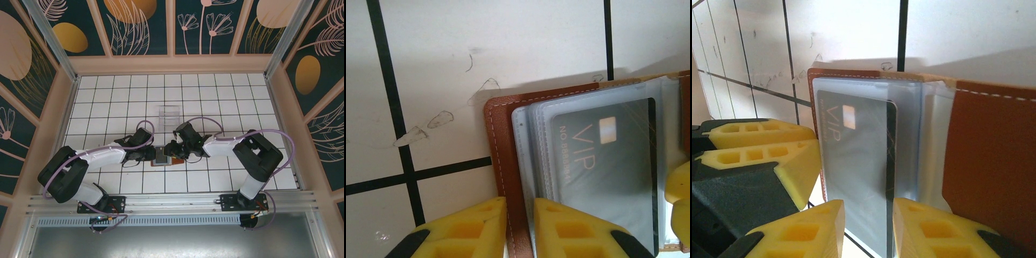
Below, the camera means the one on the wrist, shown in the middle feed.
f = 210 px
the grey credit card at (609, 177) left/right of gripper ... Right.
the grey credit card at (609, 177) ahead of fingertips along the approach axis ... 0.3 inches.
